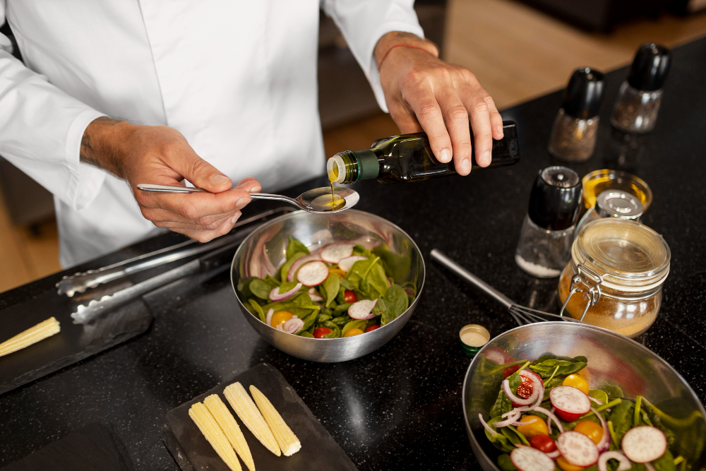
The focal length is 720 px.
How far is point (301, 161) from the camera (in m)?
0.97
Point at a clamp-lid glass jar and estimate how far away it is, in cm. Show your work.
Pixel: (615, 276)
Edge pixels: (601, 325), (632, 221)
Apparent size = √((632 - 601)² + (325 - 221)²) = 109 px
Real size ≈ 9.8 cm
Distance = focal length · real size / apparent size = 720 · 9.8 / 109 = 64.7 cm
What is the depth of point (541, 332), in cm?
60.9
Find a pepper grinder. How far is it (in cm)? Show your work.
Pixel: (550, 222)
Edge pixels: (537, 276), (563, 167)
Apparent size = √((563 - 537)² + (276 - 167)²) = 112 px
Real size ≈ 11.2 cm
Distance = focal length · real size / apparent size = 720 · 11.2 / 112 = 72.0 cm
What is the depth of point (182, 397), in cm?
64.3
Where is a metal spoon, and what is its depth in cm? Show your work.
Pixel: (302, 200)
Edge pixels: (137, 186), (357, 200)
Apparent size = √((357 - 137)² + (200 - 186)²) = 220 px
Real size ≈ 21.3 cm
Distance = focal length · real size / apparent size = 720 · 21.3 / 220 = 69.7 cm
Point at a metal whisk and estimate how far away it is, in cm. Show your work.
Pixel: (499, 296)
Edge pixels: (431, 255), (581, 322)
Apparent size = √((581 - 431)² + (322 - 255)²) = 164 px
Real size ≈ 16.0 cm
Distance = focal length · real size / apparent size = 720 · 16.0 / 164 = 70.2 cm
